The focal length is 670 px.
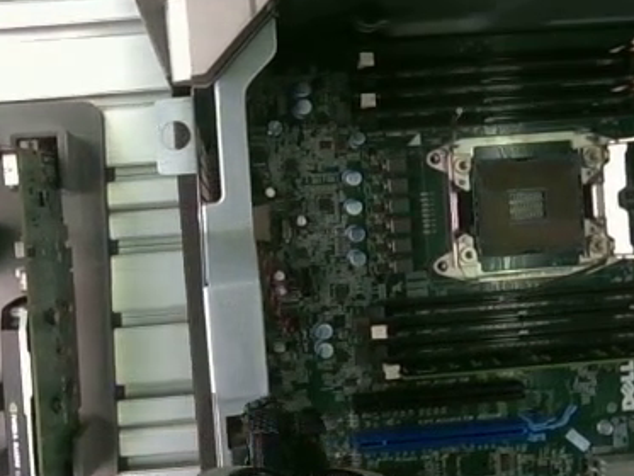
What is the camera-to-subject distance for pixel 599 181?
0.362 m

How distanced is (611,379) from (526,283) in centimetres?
7.0

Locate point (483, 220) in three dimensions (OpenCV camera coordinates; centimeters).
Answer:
(8.6, -0.9, 35.8)

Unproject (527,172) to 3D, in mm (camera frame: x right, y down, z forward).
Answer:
(109, -34, 361)

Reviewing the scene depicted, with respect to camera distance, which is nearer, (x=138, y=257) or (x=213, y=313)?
(x=213, y=313)

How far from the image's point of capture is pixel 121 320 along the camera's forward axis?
35.6cm

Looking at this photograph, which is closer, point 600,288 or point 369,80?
point 369,80

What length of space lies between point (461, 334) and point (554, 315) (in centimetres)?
5.1

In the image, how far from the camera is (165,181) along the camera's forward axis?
1.174ft

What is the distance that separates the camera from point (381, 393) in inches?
13.91

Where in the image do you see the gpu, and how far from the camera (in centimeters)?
(43, 334), 28.5 centimeters

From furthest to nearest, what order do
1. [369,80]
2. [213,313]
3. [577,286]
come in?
[577,286] → [369,80] → [213,313]

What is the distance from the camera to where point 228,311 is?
0.643 feet

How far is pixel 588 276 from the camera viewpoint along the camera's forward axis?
366 millimetres

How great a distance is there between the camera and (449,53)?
0.354 meters

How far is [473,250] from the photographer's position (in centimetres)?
35.4

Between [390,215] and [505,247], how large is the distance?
63 millimetres

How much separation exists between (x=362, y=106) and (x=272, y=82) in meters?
0.048
